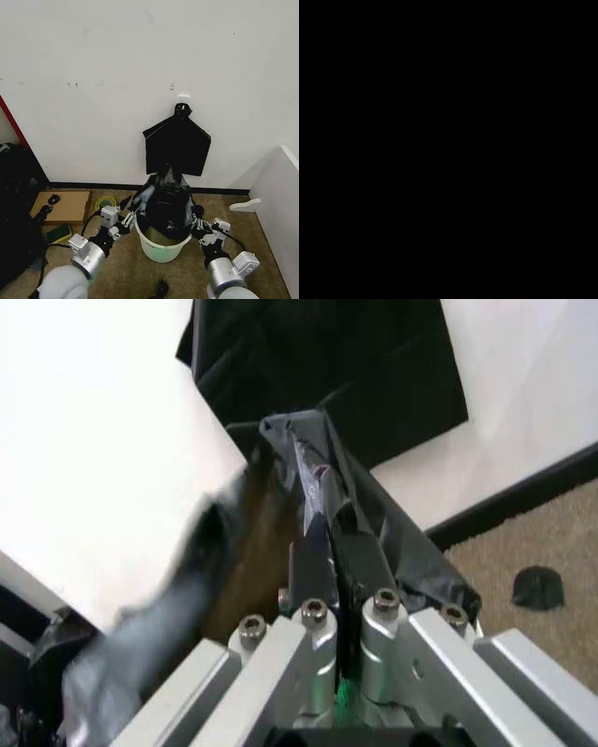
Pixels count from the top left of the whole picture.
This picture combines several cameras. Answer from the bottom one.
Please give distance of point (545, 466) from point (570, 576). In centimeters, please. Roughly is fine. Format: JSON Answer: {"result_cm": 14}
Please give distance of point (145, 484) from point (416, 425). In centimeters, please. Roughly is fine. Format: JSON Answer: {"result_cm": 48}
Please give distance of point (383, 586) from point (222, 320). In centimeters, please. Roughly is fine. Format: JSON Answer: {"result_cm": 39}
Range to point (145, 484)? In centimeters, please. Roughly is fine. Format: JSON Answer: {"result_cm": 57}
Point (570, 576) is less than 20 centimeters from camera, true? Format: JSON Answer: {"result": false}
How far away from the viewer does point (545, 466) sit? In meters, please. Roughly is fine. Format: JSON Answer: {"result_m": 0.49}
